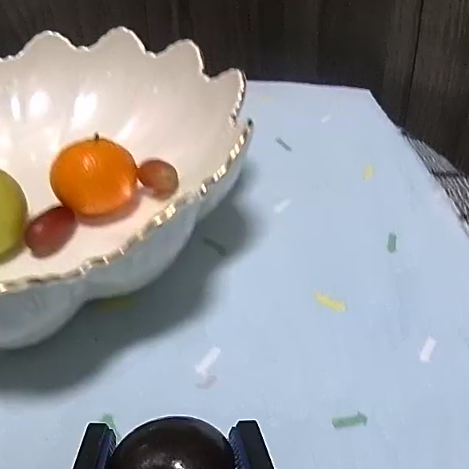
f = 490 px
> If someone accidentally deleted half the image and the small reddish oval fruit near (49, 231) vanished, which half went, right or left?
left
> If you kept only the pixel columns with index below width / 2, would the part of the light blue cloth near (333, 288) still be visible?
no
